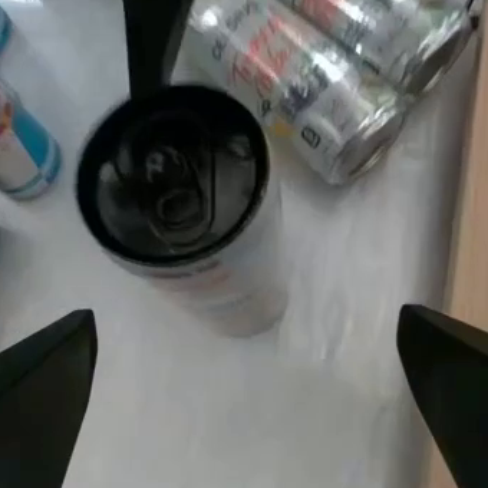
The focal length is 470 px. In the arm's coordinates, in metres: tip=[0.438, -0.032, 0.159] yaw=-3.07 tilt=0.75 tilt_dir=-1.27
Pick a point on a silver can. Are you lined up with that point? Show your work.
Silver can: pixel (323, 102)
Spot straight below the gripper: (280, 392)
Error right in the picture ≈ 0.033 m
Error up in the picture ≈ 0.133 m
Picture right, in the arm's axes = (cos(yaw), sin(yaw)) = (cos(-3.07), sin(-3.07)) = (-0.997, -0.072)
Picture up, in the arm's axes = (-sin(yaw), cos(yaw)) = (0.072, -0.997)
Move = error right * picture right + error up * picture up = 0.033 * (-0.997, -0.072) + 0.133 * (0.072, -0.997) = (-0.023, -0.135) m
Goal = tip + move = (0.438, -0.032) + (-0.023, -0.135) = (0.415, -0.167) m
Distance to move = sqrt((-0.023)^2 + (-0.135)^2) = 0.137 m
Lined up (within 0.02 m)? 0.137 >= 0.02, so no
